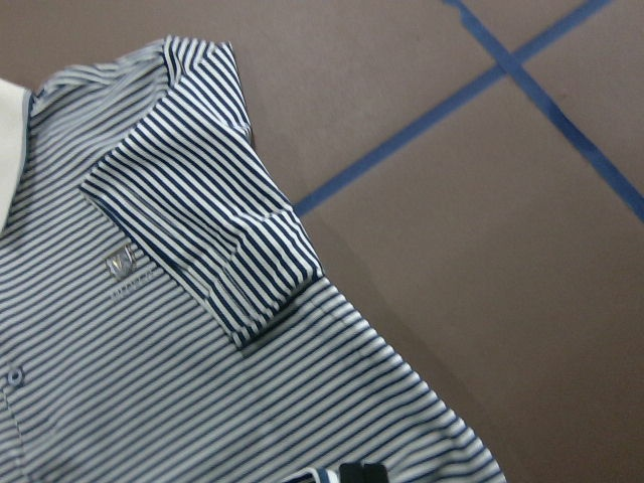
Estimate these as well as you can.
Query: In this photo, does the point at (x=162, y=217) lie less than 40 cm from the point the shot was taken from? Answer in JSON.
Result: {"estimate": true}
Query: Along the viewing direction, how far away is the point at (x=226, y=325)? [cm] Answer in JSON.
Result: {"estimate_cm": 27.7}
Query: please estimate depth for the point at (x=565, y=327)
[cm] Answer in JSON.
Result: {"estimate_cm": 26.1}
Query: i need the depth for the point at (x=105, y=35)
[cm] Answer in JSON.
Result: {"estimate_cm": 36.1}
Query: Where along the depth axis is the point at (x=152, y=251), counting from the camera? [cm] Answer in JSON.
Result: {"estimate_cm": 30.0}
